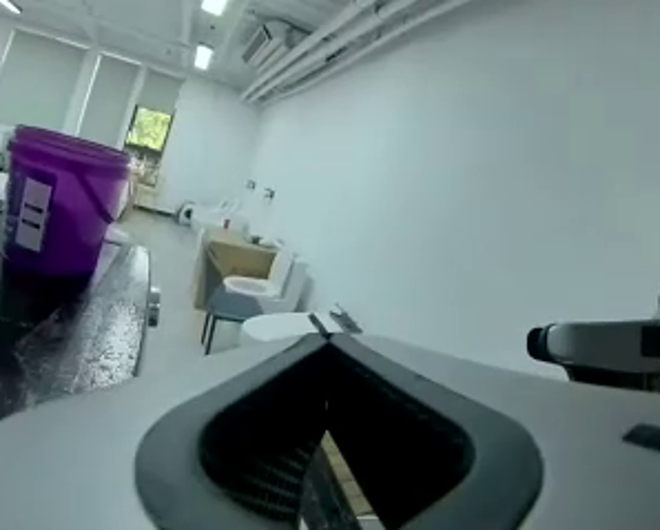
distance from camera to the surface at (397, 129)?
79.7 in.

Identify the one closer to the camera: the surface at (131, 318) or the surface at (501, 238).
The surface at (131, 318).

distance camera the surface at (435, 335)
64.8 in.

Is the surface at (592, 125) in front of the surface at (91, 284), as seen from the camera?
No.

What's the range from the camera to the surface at (616, 94)?
35.3 in.

